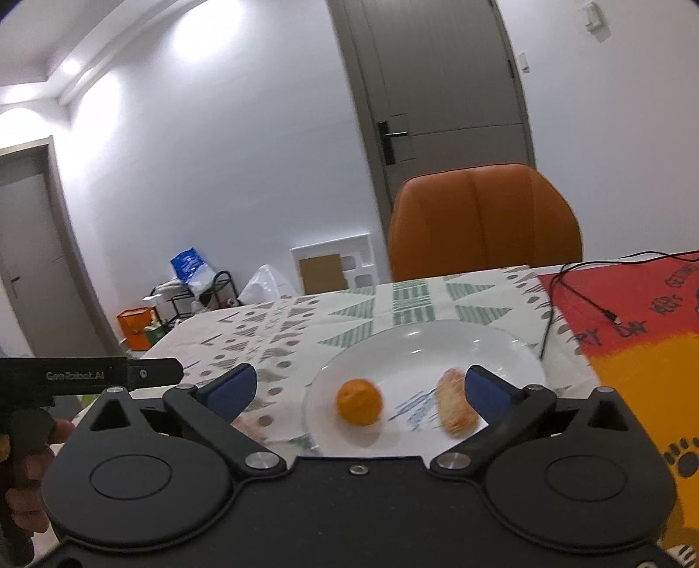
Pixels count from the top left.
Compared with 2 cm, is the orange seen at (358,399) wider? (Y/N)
Y

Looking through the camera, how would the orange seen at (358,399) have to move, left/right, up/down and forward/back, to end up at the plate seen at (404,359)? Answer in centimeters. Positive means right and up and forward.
(4.8, 1.9, 6.9)

